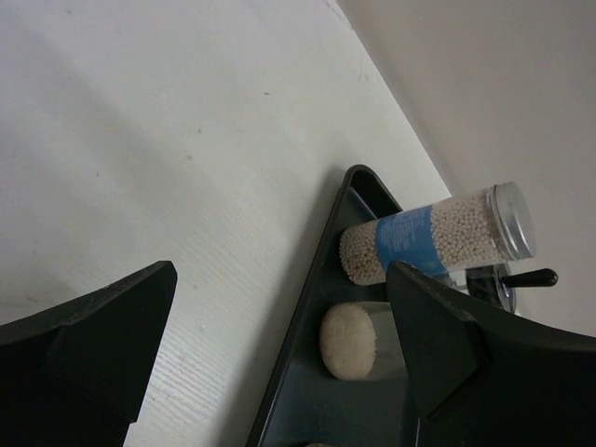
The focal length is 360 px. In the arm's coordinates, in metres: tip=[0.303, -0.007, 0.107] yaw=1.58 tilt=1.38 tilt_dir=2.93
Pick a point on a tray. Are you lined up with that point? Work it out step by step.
Tray: at (309, 405)
Spot straight below the gripper: (162, 301)
Offset right in the picture: about 0.126 m
Offset up in the picture: about -0.060 m
Picture right, in the arm's axes = (cos(yaw), sin(yaw)) = (cos(1.58), sin(1.58)) = (-0.009, 1.000)
Picture up, in the arm's axes = (-sin(yaw), cos(yaw)) = (-1.000, -0.009)
Move = offset right * picture right + offset up * picture up = 0.126 * (-0.009, 1.000) + (-0.060) * (-1.000, -0.009) = (0.059, 0.127) m
Goal = tip + move = (0.303, -0.007) + (0.059, 0.127) = (0.362, 0.120) m
Length of the move = sqrt(0.059^2 + 0.127^2) = 0.140 m
Lined up (within 0.02 m)? 0.140 >= 0.02, so no
